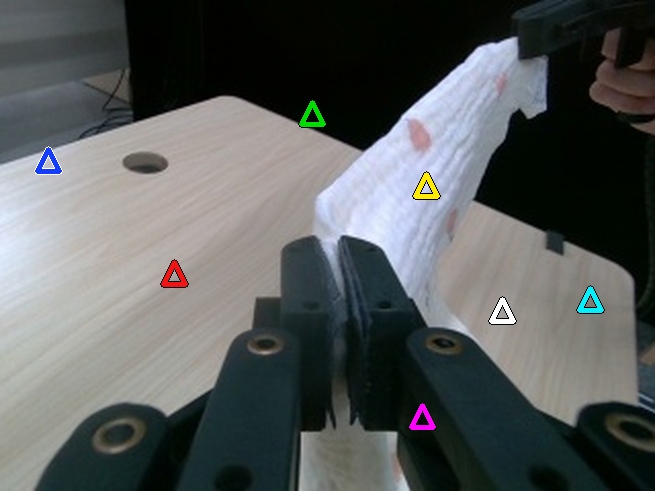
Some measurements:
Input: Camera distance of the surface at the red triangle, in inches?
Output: 14.3
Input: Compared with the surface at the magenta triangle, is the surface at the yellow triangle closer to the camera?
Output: Nope.
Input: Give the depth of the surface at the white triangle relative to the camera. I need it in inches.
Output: 16.8
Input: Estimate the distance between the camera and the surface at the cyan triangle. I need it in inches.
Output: 18.7
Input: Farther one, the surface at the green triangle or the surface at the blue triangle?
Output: surface at the green triangle
